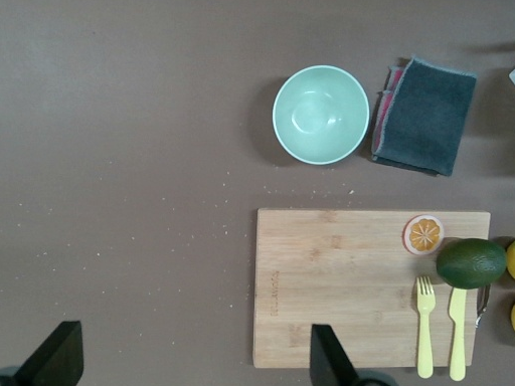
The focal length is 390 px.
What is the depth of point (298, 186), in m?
0.541
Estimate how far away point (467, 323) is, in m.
0.564
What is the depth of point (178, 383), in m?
0.584
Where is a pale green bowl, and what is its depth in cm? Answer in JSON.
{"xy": [320, 110], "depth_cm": 51.1}
